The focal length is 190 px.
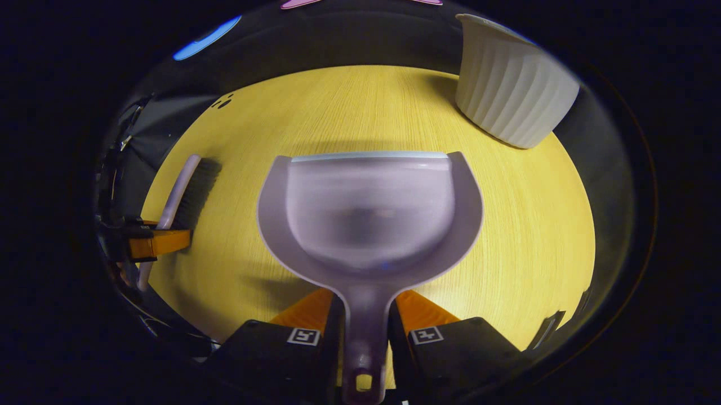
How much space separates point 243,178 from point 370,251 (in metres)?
0.193

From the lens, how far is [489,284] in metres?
0.126

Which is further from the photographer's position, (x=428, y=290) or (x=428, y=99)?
(x=428, y=99)

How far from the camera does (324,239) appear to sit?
15.0 cm

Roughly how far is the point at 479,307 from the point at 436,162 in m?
0.171

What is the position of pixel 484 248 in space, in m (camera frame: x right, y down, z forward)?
(0.119, 0.046, 0.141)

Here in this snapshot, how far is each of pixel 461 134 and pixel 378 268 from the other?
214mm

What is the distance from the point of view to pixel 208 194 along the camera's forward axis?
0.645ft

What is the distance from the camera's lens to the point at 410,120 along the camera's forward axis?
0.210 m

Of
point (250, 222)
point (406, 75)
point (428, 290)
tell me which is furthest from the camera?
point (406, 75)

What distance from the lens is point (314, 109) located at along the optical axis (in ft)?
0.758

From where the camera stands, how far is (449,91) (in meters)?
0.246

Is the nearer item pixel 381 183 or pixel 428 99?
pixel 381 183

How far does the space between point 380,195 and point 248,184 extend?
0.539 ft

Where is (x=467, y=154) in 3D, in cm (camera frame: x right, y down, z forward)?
(12.8, -7.2, 18.4)

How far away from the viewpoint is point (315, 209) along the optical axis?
161 mm

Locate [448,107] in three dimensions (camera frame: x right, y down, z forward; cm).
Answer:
(13.9, -18.1, 22.3)

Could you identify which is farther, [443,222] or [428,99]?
[428,99]

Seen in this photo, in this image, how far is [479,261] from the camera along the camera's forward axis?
0.137m

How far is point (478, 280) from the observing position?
13.0 centimetres

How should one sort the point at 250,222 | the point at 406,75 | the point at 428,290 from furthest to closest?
the point at 406,75, the point at 250,222, the point at 428,290

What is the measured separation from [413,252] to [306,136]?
194 millimetres

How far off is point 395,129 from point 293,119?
0.493ft
